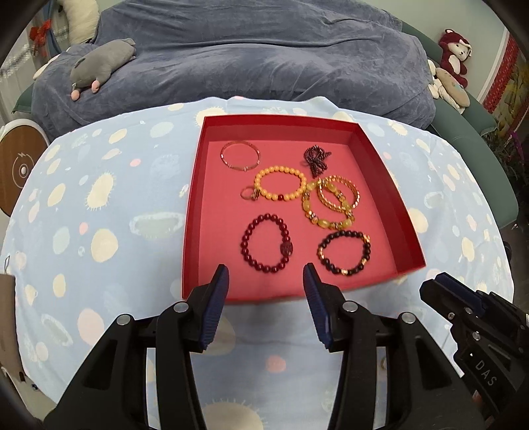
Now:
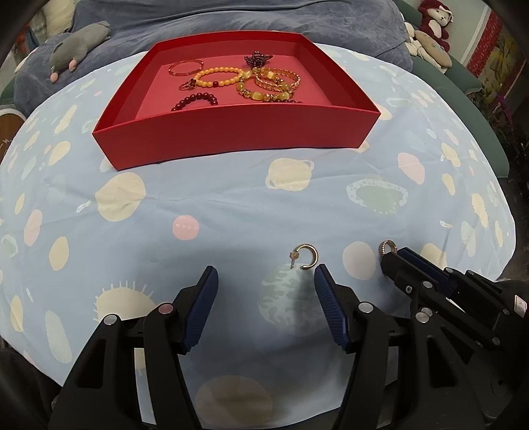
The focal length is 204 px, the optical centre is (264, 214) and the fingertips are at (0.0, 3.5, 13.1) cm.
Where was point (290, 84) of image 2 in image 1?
[352, 204]
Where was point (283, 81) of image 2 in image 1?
[344, 197]
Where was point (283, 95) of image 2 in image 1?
[347, 223]
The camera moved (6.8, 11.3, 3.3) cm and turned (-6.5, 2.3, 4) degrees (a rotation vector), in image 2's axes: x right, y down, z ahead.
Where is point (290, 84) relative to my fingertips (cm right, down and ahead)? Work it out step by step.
Same point in image 1: (352, 204)
Lens distortion: too large to triangulate
Depth ~ 21.5 cm
Right of the camera ~ 3.2 cm
Down from the camera ~ -16.3 cm
Offset = (right, down, depth) - fingertips = (3.2, -16.3, 21.5) - (0.0, 3.5, 13.1) = (3.2, -19.8, 8.4) cm
Between the fingers? no
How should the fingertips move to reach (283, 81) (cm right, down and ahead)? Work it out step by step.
Same point in image 1: (344, 197)
Lens distortion: too large to triangulate
Depth ~ 21.9 cm
Right of the camera ~ 2.3 cm
Down from the camera ~ -17.0 cm
Offset = (right, down, depth) - fingertips = (2.3, -17.0, 21.9) - (0.0, 3.5, 13.1) = (2.3, -20.5, 8.8) cm
Between the fingers? no
